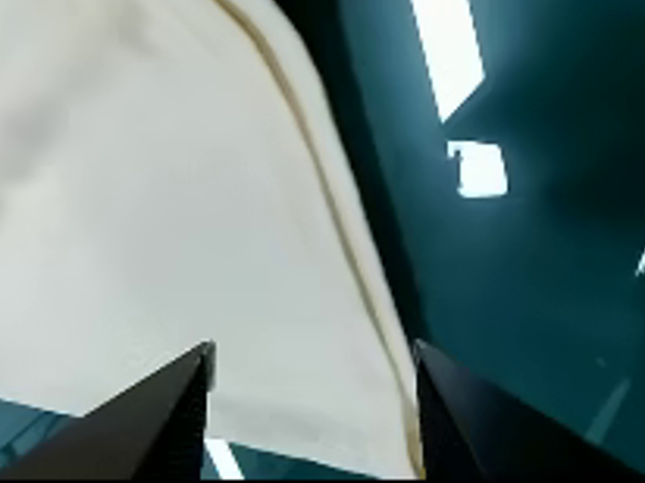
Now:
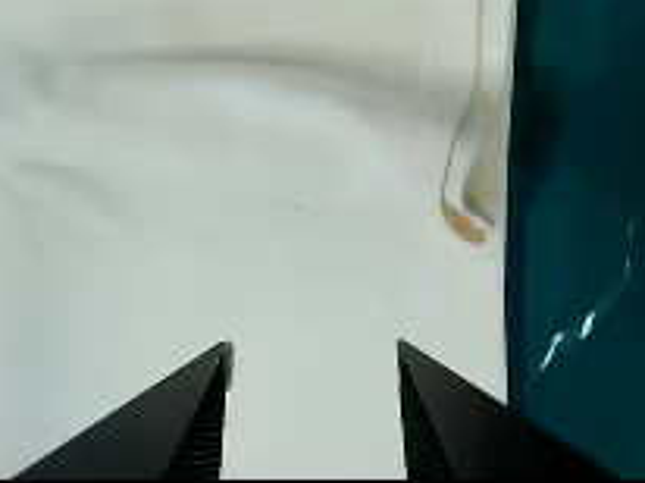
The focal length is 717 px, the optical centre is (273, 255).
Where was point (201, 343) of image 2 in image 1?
[76, 206]
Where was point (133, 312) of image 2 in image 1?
[8, 189]
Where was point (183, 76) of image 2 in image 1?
out of view
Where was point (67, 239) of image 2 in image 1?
out of view
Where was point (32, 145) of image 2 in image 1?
out of view
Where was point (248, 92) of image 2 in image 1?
out of view
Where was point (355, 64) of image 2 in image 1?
out of view
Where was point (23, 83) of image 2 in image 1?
out of view
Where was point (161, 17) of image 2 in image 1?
out of view
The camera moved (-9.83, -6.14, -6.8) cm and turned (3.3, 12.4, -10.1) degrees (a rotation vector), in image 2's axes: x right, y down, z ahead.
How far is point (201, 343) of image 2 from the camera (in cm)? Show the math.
In image 1: (76, 206)
Lens distortion: small
With the camera's turn undone = (76, 206) rotated by (-3.3, -12.4, 10.1) degrees = (-93, 194)
Disparity in x = -93 - 201 = -294 px
Pixels from centre = -93 - 273 = -366 px
Depth = (focal length * move right - pixels from centre * move ahead) / disparity = (717 * (-9.83) - (-366) * (-6.8)) / (-294) = (-7048.11 - 2488.8) / (-294) = -9536.91 / (-294) = 32.4 cm
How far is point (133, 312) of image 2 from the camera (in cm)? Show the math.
In image 1: (8, 189)
Lens distortion: small
With the camera's turn undone = (8, 189) rotated by (-3.3, -12.4, 10.1) degrees = (-169, 161)
Disparity in x = -169 - 133 = -302 px
Pixels from centre = -169 - 273 = -442 px
Depth = (focal length * move right - pixels from centre * move ahead) / disparity = (717 * (-9.83) - (-442) * (-6.8)) / (-302) = (-7048.11 - 3005.6) / (-302) = -10053.71 / (-302) = 33.3 cm
